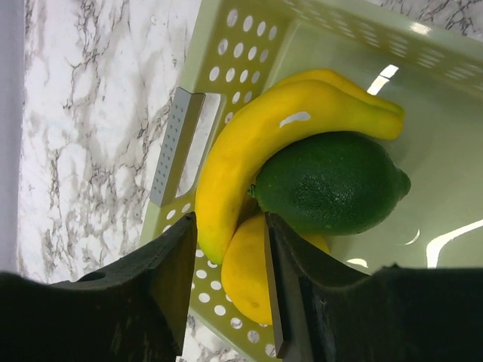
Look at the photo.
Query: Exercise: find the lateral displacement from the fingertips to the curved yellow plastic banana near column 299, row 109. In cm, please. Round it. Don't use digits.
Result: Right three centimetres.
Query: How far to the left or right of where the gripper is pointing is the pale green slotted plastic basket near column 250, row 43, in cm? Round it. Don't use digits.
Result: Right one centimetre.
